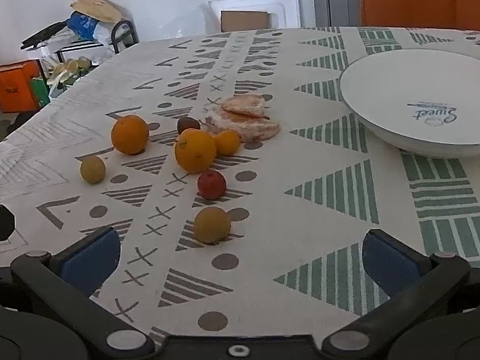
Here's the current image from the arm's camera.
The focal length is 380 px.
Input: Suppose I mirror this picture across its horizontal axis. Would the white plate at pixel [435, 103] then appear on the right or left? Return JSON.
Output: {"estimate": "right"}
Input: Which vertical line of a 3x3 composition grid lies closer to the white plate at pixel [435, 103]: right or left? Return JSON.
Output: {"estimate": "right"}
